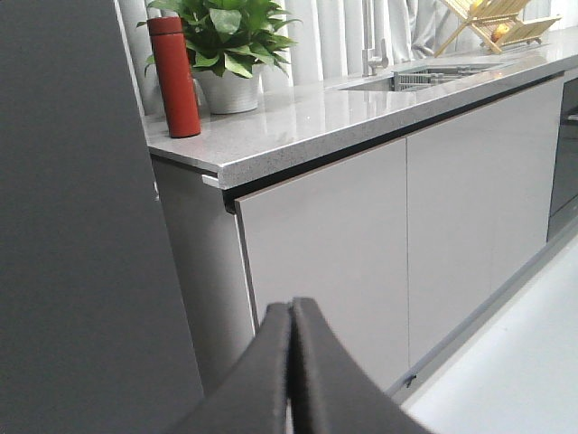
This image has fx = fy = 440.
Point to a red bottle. <174, 77>
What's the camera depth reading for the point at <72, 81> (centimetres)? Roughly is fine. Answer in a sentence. Its depth is about 49 cm.
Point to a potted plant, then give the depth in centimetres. <225, 41>, 111 cm
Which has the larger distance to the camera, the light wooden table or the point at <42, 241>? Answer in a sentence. There isn't a light wooden table in this view.
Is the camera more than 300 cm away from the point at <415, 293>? no
